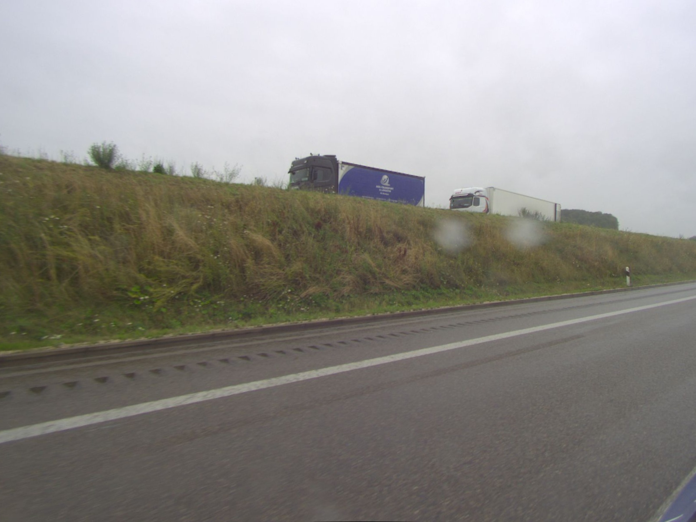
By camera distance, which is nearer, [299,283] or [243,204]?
[299,283]

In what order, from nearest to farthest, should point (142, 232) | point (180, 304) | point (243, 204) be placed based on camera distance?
point (180, 304) → point (142, 232) → point (243, 204)

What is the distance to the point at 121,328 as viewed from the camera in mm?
9228

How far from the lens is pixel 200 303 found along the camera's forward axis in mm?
10823

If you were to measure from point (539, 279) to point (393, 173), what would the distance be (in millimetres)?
12344

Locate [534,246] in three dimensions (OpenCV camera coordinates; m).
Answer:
(10.77, -0.82, 24.48)

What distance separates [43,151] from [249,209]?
656 centimetres

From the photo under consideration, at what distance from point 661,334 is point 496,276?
11251mm

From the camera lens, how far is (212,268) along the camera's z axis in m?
11.3

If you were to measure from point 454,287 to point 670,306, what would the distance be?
7085 millimetres

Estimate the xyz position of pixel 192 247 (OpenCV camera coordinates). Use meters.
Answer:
(-4.17, -0.36, 11.75)

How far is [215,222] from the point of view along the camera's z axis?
13256mm

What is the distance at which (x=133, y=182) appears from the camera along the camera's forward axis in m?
13.1

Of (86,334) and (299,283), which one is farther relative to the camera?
(299,283)

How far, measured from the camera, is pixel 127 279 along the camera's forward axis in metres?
10.1

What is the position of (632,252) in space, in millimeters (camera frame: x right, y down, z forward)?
(23775, -640, 35090)

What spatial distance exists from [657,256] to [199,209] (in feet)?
134

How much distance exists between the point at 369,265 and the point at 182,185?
23.8 ft

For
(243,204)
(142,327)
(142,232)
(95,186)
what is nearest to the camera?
(142,327)

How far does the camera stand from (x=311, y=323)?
31.1 ft

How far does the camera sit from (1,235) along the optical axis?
362 inches

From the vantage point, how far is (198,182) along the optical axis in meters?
16.4

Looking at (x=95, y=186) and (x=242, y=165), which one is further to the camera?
(x=242, y=165)
